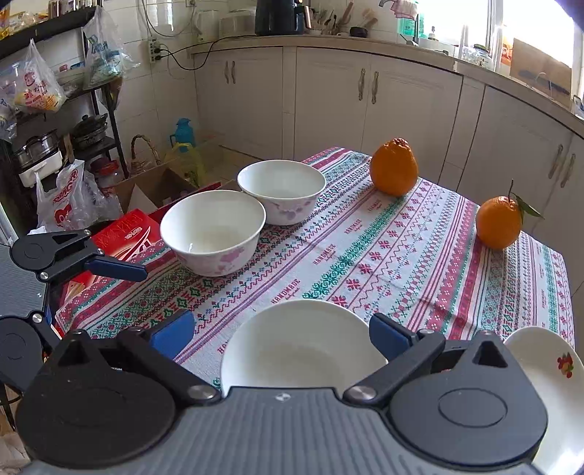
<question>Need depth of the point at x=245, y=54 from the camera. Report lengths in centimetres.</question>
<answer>119 centimetres.</answer>
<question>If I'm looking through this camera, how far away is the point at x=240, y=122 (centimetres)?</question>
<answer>151 centimetres.</answer>
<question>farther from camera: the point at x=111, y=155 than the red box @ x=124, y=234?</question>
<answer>Yes.</answer>
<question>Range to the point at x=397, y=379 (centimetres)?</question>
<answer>6 centimetres.</answer>
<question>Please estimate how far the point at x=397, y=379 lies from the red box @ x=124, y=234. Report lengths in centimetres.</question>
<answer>65 centimetres.</answer>
